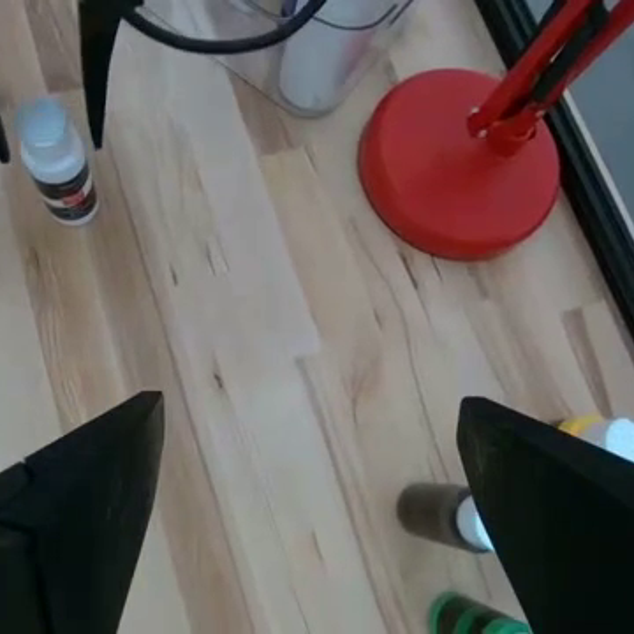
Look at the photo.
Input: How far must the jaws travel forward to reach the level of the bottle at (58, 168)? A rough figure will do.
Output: I'd say 9 inches.
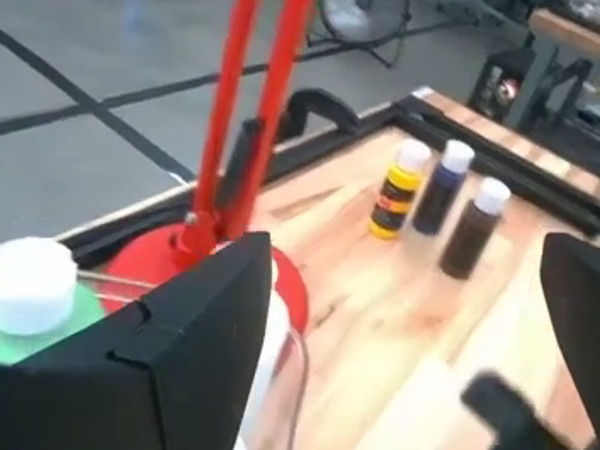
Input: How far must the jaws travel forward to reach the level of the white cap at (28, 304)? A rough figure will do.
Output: I'd say 2 inches.
